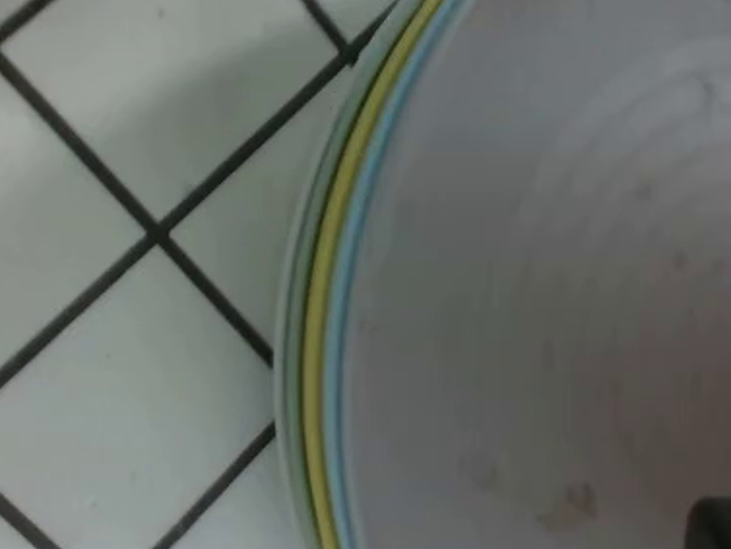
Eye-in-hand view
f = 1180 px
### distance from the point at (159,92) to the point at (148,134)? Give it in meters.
Just about 0.009 meters.

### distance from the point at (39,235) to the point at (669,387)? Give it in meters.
Just about 0.126 meters.

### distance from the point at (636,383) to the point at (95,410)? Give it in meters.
Just about 0.107 meters.

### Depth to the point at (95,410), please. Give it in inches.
It's about 9.4 inches away.

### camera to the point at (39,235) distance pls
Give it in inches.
The point at (39,235) sits about 9.2 inches away.

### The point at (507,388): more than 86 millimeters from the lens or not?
yes

